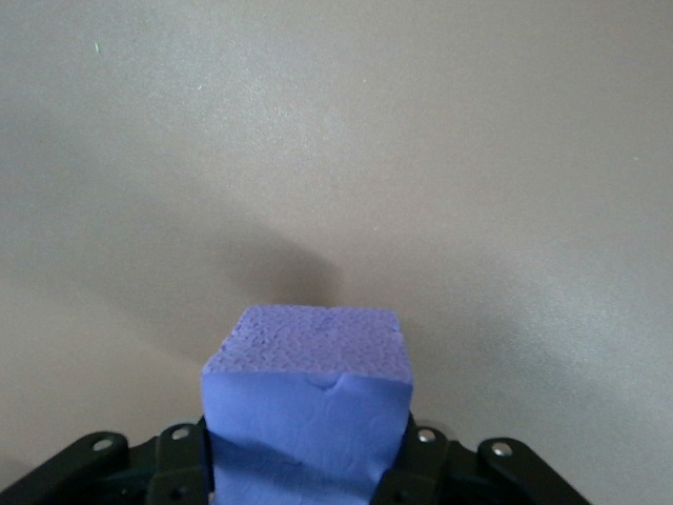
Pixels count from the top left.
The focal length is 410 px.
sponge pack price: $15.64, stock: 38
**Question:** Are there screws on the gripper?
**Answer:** Yes, silver-coloured screws are visible on the gripper.

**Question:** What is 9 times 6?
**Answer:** 54

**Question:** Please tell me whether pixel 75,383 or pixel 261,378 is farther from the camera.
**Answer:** Pixel 75,383.

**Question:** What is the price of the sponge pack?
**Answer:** The sponge pack costs $15.64.

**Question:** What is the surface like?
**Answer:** Plain, smooth and greyish-beige

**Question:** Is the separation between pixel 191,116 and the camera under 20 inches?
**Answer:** Yes.

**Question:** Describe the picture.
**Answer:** A black gripper holds a bluish-purple foam-like block above a plain greyish-beige surface.

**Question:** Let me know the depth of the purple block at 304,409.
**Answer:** 4.5 inches.

